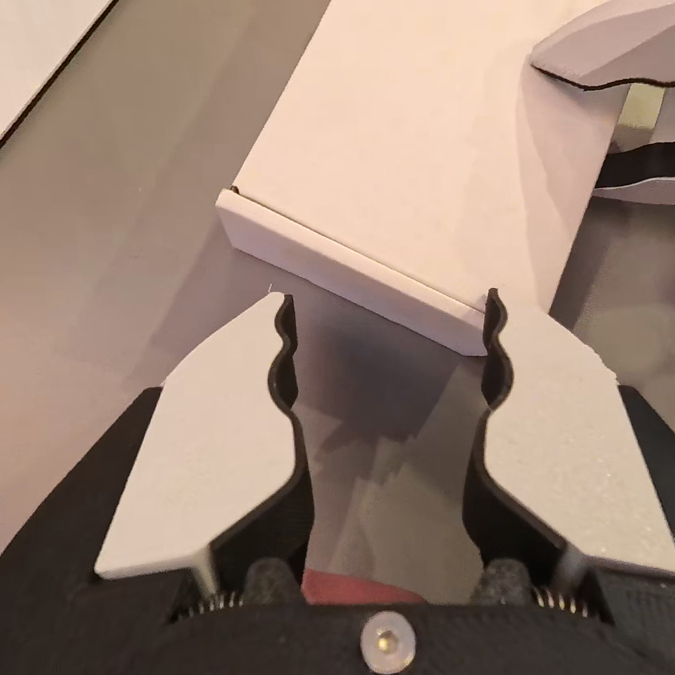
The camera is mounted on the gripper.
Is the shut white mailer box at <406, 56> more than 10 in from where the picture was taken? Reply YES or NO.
NO
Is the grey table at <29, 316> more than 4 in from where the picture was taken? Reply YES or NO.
YES
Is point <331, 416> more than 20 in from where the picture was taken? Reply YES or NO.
NO
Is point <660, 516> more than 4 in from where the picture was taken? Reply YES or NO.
NO
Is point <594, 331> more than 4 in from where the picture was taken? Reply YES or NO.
YES
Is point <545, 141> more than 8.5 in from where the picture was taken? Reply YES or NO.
NO
